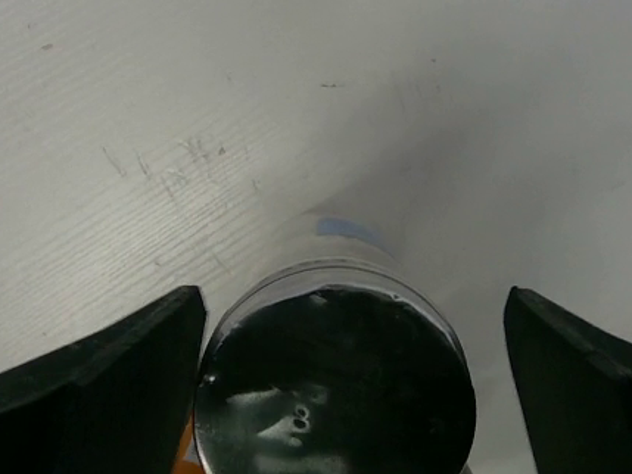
Estimate the camera's range to the spot at (311, 374). [millimeters] No need to be exact. Spell it out.
One hundred thirteen millimetres.
Please tell me the depth of the spot at (458, 268) as seen from the camera. [millimeters] No need to be exact. Spell it out.
Two hundred sixty-two millimetres.
From where this photo was taken, how far away is the spot at (262, 398) in millimeters? No need to be exact. Spell it out.
One hundred fourteen millimetres.
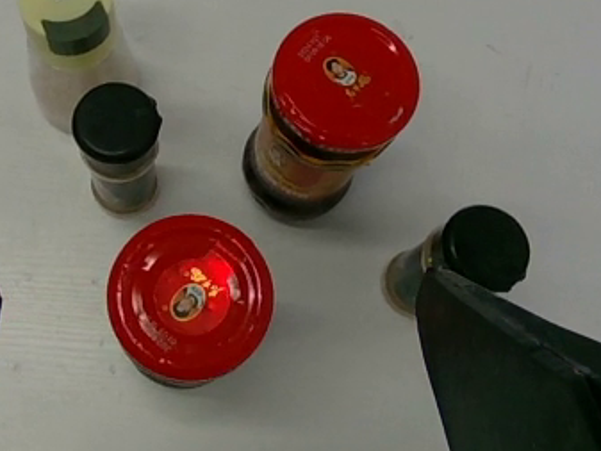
Estimate the camera's range to the spot at (159, 209). [millimeters] No need to be exact. Spell it out.
Four hundred thirteen millimetres.
Please tell me the depth of the spot at (59, 163) as seen from the camera. [millimeters] No need to be exact. Spell it out.
Four hundred seven millimetres.
From where this photo was taken, how far away is the spot at (523, 428) in millimeters? No need to be exact. Spell it out.
One hundred five millimetres.
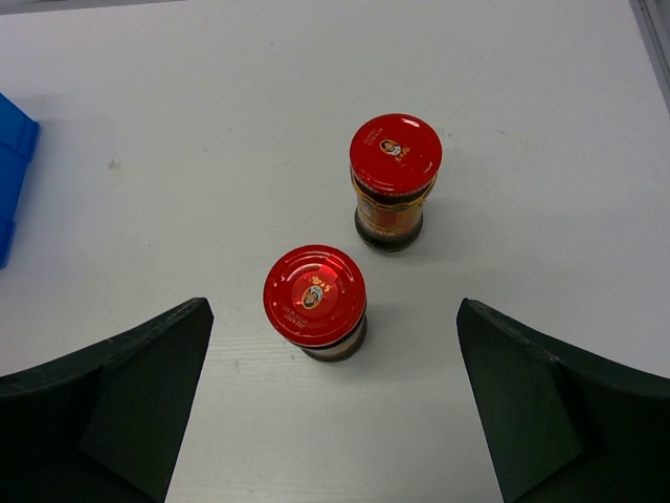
Estimate the camera's range to the spot at (90, 467). [millimeters] No need to be exact. Spell it out.
Seventy-eight millimetres.
Please tell me the depth of the spot at (185, 174) as seen from the camera. [millimeters] No need to be exact. Spell it out.
Four hundred fifty-five millimetres.
From where this photo was taken, how far away is the spot at (170, 387) in millimeters? No need to be exact. Spell it out.
One hundred fourteen millimetres.
